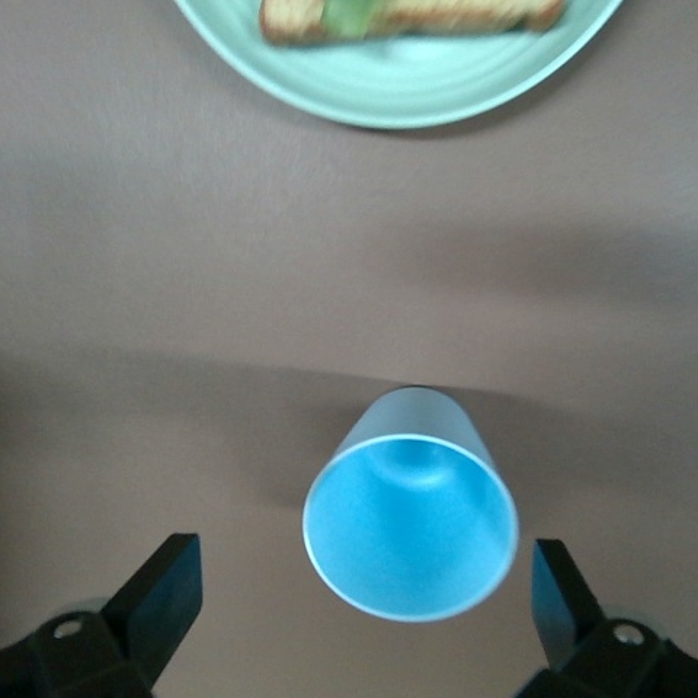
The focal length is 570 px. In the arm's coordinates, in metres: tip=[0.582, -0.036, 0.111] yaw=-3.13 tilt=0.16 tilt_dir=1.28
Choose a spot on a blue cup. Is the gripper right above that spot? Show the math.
Blue cup: pixel (409, 524)
Spot straight below the gripper: (393, 424)
Offset right in the picture: about 0.008 m
Offset up in the picture: about -0.039 m
Picture right, in the arm's axes = (cos(yaw), sin(yaw)) = (cos(-3.13), sin(-3.13)) = (-1.000, -0.012)
Picture up, in the arm's axes = (-sin(yaw), cos(yaw)) = (0.012, -1.000)
Move = offset right * picture right + offset up * picture up = 0.008 * (-1.000, -0.012) + (-0.039) * (0.012, -1.000) = (-0.008, 0.039) m
Target = tip + move = (0.582, -0.036) + (-0.008, 0.039) = (0.574, 0.003) m
Distance to move = sqrt((-0.008)^2 + 0.039^2) = 0.040 m
Lined up (within 0.02 m)? 0.040 >= 0.02, so no
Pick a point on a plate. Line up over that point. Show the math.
Plate: pixel (400, 80)
Spot straight below the gripper: (393, 424)
Offset right in the picture: about 0.007 m
Offset up in the picture: about 0.154 m
Picture right, in the arm's axes = (cos(yaw), sin(yaw)) = (cos(-3.13), sin(-3.13)) = (-1.000, -0.012)
Picture up, in the arm's axes = (-sin(yaw), cos(yaw)) = (0.012, -1.000)
Move = offset right * picture right + offset up * picture up = 0.007 * (-1.000, -0.012) + 0.154 * (0.012, -1.000) = (-0.005, -0.154) m
Target = tip + move = (0.582, -0.036) + (-0.005, -0.154) = (0.577, -0.190) m
Distance to move = sqrt((-0.005)^2 + (-0.154)^2) = 0.154 m
Already lined up (within 0.02 m)? 0.154 >= 0.02, so no
